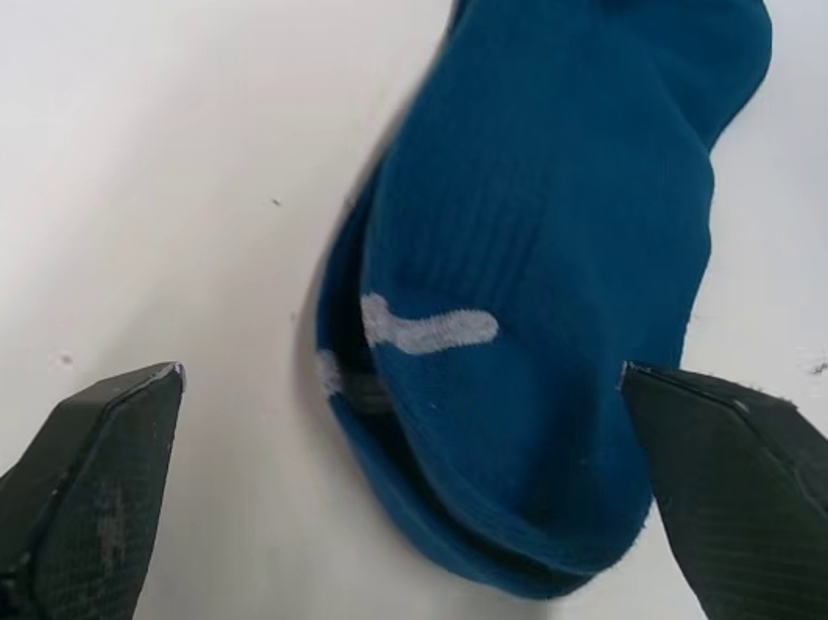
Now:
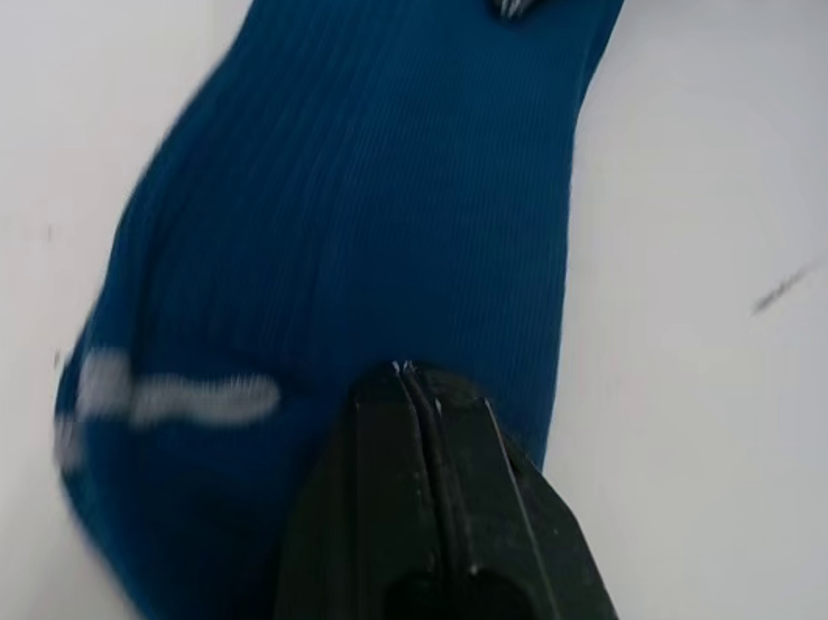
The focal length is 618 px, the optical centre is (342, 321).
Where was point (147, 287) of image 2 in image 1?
[408, 260]
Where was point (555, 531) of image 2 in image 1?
on the gripper
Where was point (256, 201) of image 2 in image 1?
[490, 202]
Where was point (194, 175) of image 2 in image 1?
[444, 168]
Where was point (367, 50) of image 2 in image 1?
[572, 82]
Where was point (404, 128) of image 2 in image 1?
[594, 159]
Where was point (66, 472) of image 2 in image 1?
[338, 401]
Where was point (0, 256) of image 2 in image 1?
[238, 194]
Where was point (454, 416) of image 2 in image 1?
on the gripper
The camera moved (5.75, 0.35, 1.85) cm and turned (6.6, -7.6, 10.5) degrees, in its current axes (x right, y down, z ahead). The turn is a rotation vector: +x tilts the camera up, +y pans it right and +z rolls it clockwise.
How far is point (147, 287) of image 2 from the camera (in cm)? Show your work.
In image 1: (408, 260)
Lens distortion: small
With the camera's turn undone = (408, 260) rotated by (-6.6, 7.6, -10.5) degrees = (486, 312)
Shift in x = 486 − 147 = 339 px
Pixels from centre = 486 − 342 = 144 px
Depth = (focal length × move right − pixels from centre × move ahead) / shift = (618 × 5.75 − 144 × 1.85) / 339 = (3553.5 − 266.4) / 339 = 3287.1 / 339 = 9.7 cm
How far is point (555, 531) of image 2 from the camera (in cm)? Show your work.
In image 1: it moves with the camera, so can't triangulate
Depth ≈ 6.1 cm
